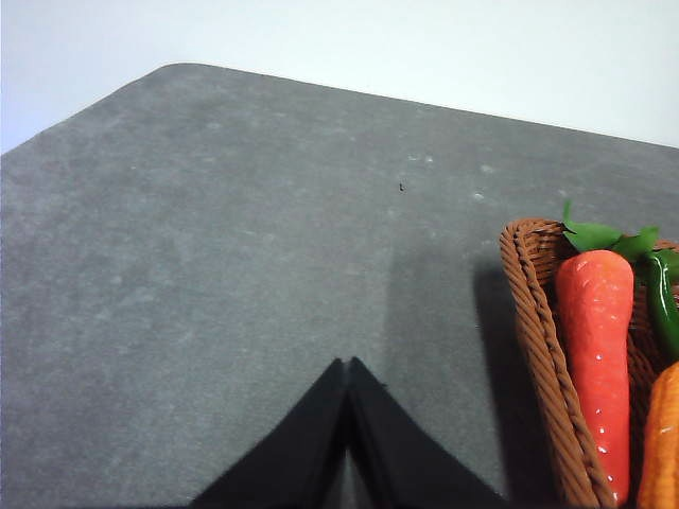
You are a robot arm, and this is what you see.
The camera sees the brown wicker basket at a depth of 31.2 cm.
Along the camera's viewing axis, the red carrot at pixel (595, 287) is 26.7 cm out.
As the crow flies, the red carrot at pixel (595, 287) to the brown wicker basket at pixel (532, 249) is 5.3 cm.
